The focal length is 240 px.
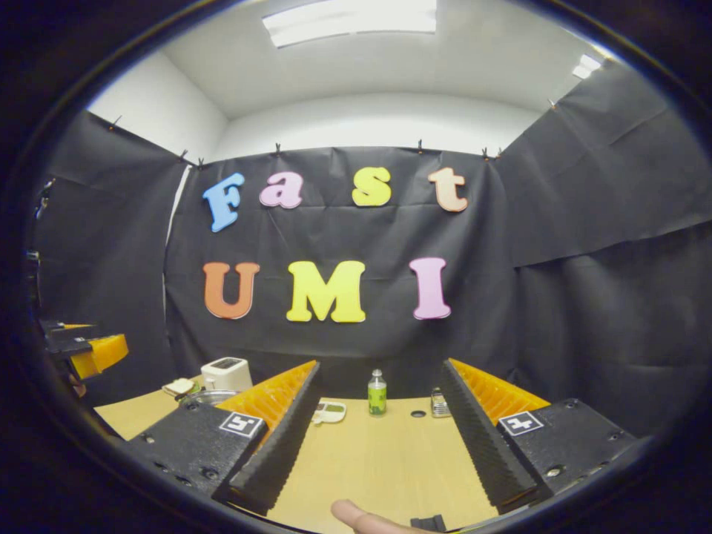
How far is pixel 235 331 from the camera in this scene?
99.4cm

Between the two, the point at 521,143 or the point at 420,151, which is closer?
the point at 521,143

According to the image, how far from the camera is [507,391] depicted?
8.5 cm

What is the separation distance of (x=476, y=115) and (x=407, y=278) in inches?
86.72

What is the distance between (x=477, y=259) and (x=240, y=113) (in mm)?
3071

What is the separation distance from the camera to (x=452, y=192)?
1.109 m

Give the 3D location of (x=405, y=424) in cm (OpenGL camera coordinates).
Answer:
(14.5, -57.9, -60.4)

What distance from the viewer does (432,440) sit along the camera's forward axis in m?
0.481

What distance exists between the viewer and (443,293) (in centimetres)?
99.9

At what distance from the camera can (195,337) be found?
93.0 cm

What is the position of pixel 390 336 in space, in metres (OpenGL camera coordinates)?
(0.146, -0.341, -0.988)

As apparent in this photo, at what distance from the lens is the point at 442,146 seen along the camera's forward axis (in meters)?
1.238

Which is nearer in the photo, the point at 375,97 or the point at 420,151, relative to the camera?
the point at 420,151

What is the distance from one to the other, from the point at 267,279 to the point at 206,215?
0.575m

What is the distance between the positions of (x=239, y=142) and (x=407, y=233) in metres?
2.114

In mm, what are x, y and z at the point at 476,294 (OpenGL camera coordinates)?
(543, -142, -978)

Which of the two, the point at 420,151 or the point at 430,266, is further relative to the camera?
the point at 420,151

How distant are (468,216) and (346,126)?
150.6cm

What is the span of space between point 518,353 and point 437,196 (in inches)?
37.74

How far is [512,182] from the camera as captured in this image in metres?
0.956

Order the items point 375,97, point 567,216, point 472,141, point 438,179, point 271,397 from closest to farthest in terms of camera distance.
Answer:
point 271,397
point 567,216
point 438,179
point 472,141
point 375,97

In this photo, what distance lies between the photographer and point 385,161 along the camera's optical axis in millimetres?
1216

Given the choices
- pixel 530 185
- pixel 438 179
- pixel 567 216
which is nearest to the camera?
pixel 567 216
